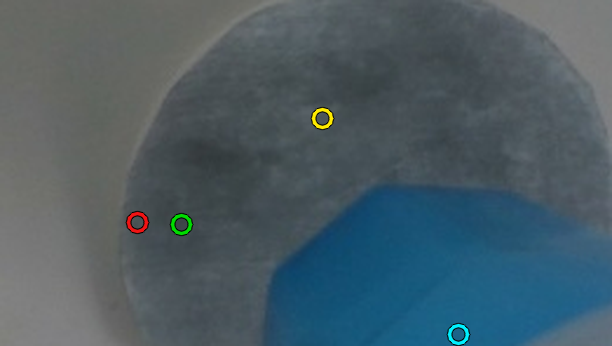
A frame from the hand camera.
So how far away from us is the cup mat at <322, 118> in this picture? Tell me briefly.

Its depth is about 181mm.

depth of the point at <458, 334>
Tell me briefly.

About 167mm.

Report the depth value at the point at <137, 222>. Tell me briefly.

Looks like 180mm.

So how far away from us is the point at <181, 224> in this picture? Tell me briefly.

Close to 180mm.

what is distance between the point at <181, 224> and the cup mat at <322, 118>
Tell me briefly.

It comes to 30mm.

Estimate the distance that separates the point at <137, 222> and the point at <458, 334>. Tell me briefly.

About 57mm, straight-line.

